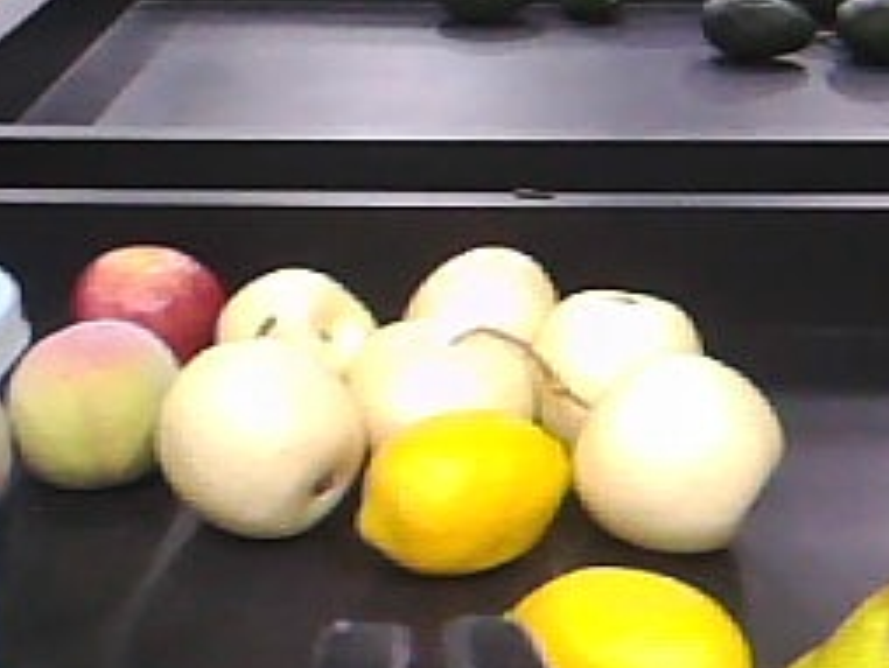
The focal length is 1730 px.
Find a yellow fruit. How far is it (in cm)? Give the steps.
Pixel: (463, 494)
Opposite edges: (362, 493), (565, 493)
Size in pixels = 565 - 362 = 203 px
Physical size ≈ 8.2 cm
Distance = focal length · physical size / size in pixels = 1730 · 8.2 / 203 = 69.9 cm
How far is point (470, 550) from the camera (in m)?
0.68
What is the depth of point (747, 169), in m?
1.02
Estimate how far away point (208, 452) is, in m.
0.70
